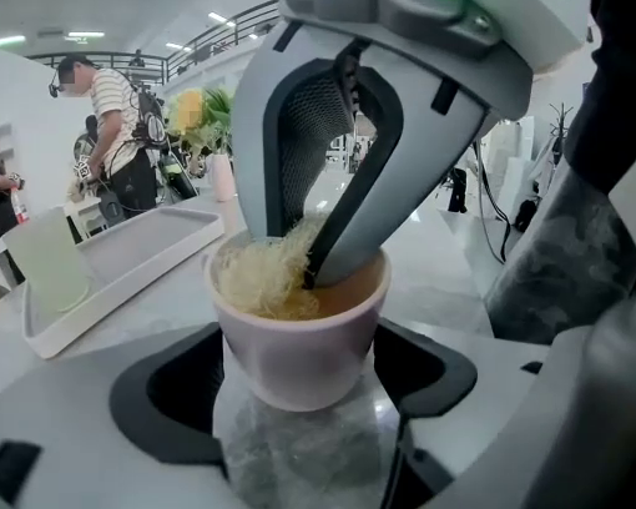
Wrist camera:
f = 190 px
the cup at (298, 346) depth from viewpoint: 2.2 inches
point (226, 175) depth (from camera): 16.5 inches
lens-to-point (172, 275) distance: 7.5 inches
range to point (448, 159): 2.4 inches
